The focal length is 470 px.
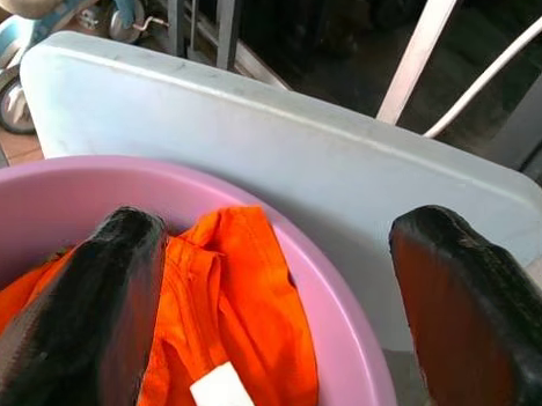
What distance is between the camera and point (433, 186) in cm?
29.6

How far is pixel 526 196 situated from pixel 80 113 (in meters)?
0.305

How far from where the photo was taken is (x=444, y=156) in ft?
0.977

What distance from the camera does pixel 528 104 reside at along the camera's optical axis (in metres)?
0.610

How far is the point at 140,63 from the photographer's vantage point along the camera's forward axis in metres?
0.313

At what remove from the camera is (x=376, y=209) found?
1.042ft

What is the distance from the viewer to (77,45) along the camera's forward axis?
32.1cm

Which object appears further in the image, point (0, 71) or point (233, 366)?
point (0, 71)

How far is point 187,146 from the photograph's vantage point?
0.331m

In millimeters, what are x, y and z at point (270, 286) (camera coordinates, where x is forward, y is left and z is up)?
(314, 1, -55)

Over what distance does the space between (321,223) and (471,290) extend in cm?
26.7

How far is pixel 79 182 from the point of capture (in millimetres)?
318

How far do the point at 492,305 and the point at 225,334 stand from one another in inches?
10.25

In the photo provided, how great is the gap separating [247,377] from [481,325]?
0.250 metres

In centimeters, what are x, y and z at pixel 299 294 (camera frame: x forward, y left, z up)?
(31.1, -1.8, -6.0)

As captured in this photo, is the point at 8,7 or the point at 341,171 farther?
the point at 8,7

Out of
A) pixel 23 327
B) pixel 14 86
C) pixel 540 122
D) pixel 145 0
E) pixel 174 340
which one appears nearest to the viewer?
pixel 23 327

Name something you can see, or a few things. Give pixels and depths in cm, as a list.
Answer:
- stool (255, 156): 32.0 cm
- orange garment (233, 307): 31.9 cm
